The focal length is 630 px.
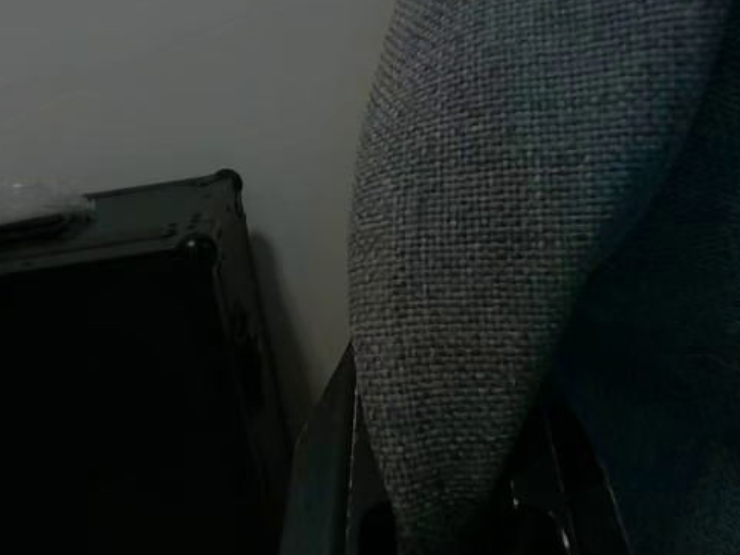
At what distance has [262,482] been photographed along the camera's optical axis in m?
0.68

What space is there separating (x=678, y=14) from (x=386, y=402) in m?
0.05

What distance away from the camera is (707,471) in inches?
3.72

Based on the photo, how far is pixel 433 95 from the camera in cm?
6.7

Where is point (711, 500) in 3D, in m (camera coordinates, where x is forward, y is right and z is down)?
(0.095, 0.052, 0.034)

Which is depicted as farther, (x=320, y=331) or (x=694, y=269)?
(x=320, y=331)

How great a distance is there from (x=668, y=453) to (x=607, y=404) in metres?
0.01

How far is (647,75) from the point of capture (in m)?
0.06

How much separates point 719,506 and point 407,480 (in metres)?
0.06

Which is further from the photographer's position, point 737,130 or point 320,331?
point 320,331

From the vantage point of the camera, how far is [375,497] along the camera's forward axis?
0.219 feet

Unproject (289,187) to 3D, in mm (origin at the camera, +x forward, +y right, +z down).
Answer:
(877, -114, -129)

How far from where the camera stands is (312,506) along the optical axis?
66mm

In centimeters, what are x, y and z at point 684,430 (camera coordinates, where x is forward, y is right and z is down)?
(9.4, 4.8, 2.3)

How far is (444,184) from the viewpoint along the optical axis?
6.5 centimetres

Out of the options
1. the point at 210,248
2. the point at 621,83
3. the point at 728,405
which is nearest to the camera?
the point at 621,83

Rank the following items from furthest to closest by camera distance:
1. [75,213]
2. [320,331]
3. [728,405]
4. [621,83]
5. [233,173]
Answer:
[320,331] → [233,173] → [75,213] → [728,405] → [621,83]

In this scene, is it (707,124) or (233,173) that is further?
(233,173)

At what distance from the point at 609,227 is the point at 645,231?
19mm

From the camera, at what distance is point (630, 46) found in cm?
6.2

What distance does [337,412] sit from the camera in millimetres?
77

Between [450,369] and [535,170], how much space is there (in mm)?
22

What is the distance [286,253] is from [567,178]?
0.87 metres
